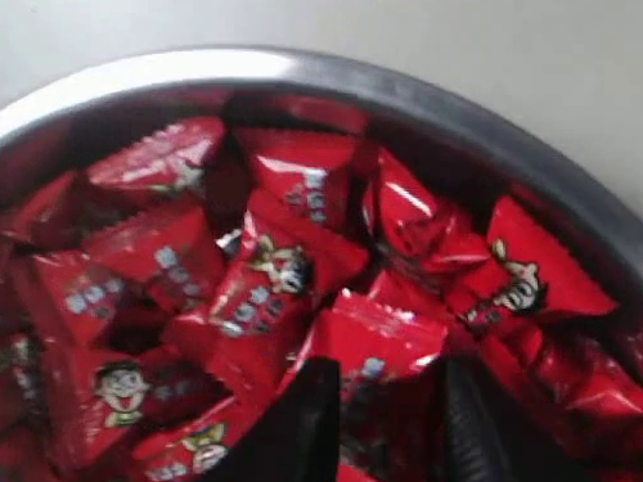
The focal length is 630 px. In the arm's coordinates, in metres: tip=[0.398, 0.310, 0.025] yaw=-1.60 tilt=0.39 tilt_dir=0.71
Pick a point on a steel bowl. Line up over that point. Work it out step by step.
Steel bowl: pixel (466, 151)
Spot straight below the gripper: (403, 389)
Error right in the picture ≈ 0.012 m
Error up in the picture ≈ 0.047 m
Picture right, in the arm's axes = (cos(yaw), sin(yaw)) = (cos(-1.60), sin(-1.60)) = (-0.029, -1.000)
Picture up, in the arm's axes = (-sin(yaw), cos(yaw)) = (1.000, -0.029)
Move = error right × picture right + error up × picture up = 0.012 × (-0.029, -1.000) + 0.047 × (1.000, -0.029) = (0.047, -0.013) m
New position = tip + move = (0.398, 0.310) + (0.047, -0.013) = (0.445, 0.297) m
Length of the move = √(0.047² + (-0.013)²) = 0.049 m
Lined up before the move (within 0.02 m)? 0.049 ≥ 0.02, so no
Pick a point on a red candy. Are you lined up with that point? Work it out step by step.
Red candy: pixel (162, 166)
Spot straight below the gripper: (403, 389)
Error right in the picture ≈ -0.055 m
Error up in the picture ≈ 0.044 m
Picture right, in the arm's axes = (cos(yaw), sin(yaw)) = (cos(-1.60), sin(-1.60)) = (-0.029, -1.000)
Picture up, in the arm's axes = (-sin(yaw), cos(yaw)) = (1.000, -0.029)
Move = error right × picture right + error up × picture up = -0.055 × (-0.029, -1.000) + 0.044 × (1.000, -0.029) = (0.046, 0.054) m
New position = tip + move = (0.398, 0.310) + (0.046, 0.054) = (0.444, 0.364) m
Length of the move = √(0.046² + 0.054²) = 0.071 m
Lined up (within 0.02 m)? 0.071 ≥ 0.02, so no
